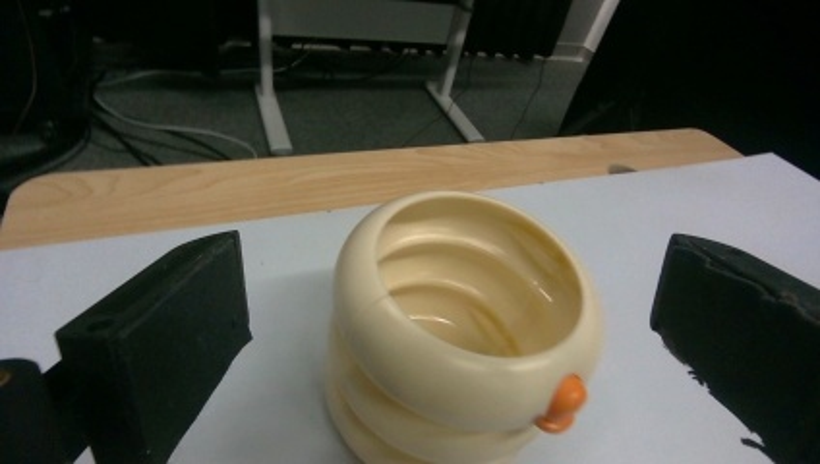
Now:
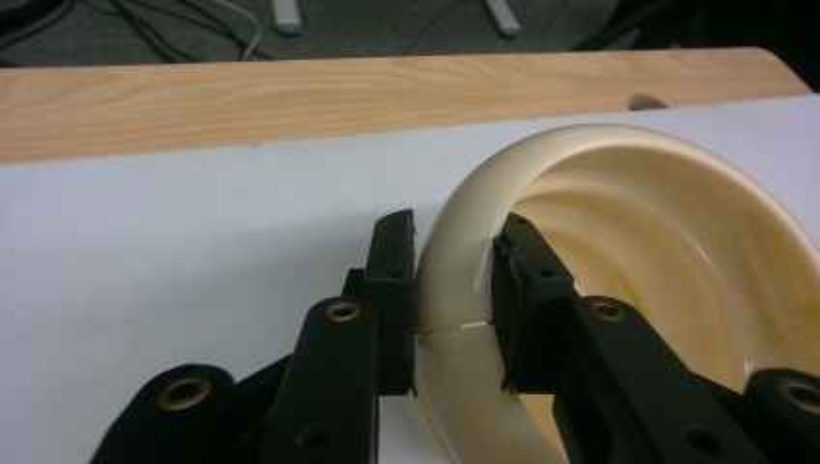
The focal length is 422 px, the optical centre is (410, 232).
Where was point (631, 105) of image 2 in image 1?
[610, 171]
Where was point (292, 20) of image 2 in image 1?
[285, 145]
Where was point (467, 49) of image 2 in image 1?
hidden
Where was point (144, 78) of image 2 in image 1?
[222, 170]
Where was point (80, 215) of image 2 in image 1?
hidden
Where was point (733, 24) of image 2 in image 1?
[662, 123]
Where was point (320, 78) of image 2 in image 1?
[362, 165]
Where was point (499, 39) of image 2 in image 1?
hidden
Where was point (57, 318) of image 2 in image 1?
hidden
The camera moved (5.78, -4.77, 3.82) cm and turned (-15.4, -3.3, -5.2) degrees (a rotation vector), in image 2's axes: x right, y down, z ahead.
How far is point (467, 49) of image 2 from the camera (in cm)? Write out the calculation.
Same point in image 1: hidden, so can't triangulate
Depth ≈ 137.4 cm
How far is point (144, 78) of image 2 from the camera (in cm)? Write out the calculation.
Same point in image 1: (222, 170)
Lens distortion: small
Corrected for the turn = (222, 170) rotated by (15.4, 3.3, 5.2) degrees = (248, 32)
Shift in x = 248 - 144 = 104 px
Pixels from centre = 248 - 410 = -162 px
Depth = (focal length · move right - pixels from centre · move ahead) / shift = (422 · 5.78 - (-162) · 3.82) / 104 = (2439.16 - (-618.84)) / 104 = 3058 / 104 = 29.4 cm
